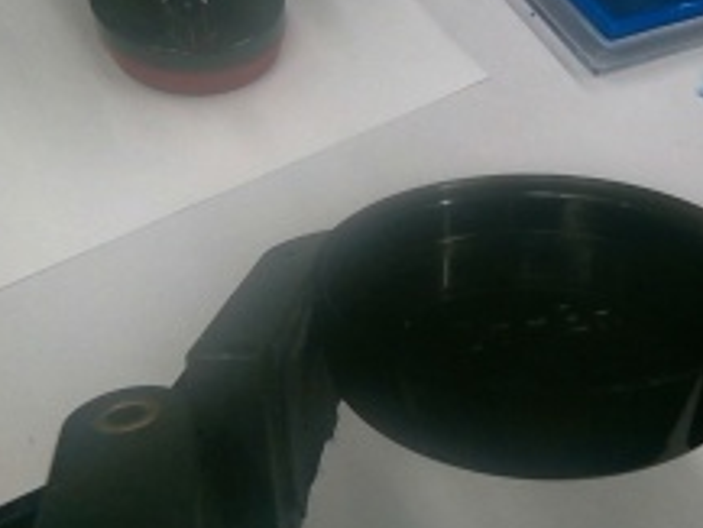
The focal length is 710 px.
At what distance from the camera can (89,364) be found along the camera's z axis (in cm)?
16.4

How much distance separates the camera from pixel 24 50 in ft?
0.714

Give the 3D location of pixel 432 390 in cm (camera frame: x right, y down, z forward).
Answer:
(0.9, 1.4, 7.6)

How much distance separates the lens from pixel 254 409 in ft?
0.239

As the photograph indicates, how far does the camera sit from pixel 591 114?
21.3 cm

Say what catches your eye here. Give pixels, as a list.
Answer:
- black cap (545, 322)

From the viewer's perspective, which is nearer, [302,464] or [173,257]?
[302,464]

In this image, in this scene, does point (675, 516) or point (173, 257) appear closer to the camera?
point (675, 516)

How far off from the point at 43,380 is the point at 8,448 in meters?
0.015

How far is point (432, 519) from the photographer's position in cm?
14.5

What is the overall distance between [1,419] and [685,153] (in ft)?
0.631

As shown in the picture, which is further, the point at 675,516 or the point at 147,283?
the point at 147,283

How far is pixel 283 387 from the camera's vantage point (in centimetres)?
7.6

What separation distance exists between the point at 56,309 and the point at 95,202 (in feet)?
0.101

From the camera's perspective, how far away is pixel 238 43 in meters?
0.199

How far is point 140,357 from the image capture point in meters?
0.165

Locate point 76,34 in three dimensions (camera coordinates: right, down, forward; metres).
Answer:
(-0.079, -0.068, 0.223)

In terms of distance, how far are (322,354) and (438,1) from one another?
18.7 centimetres
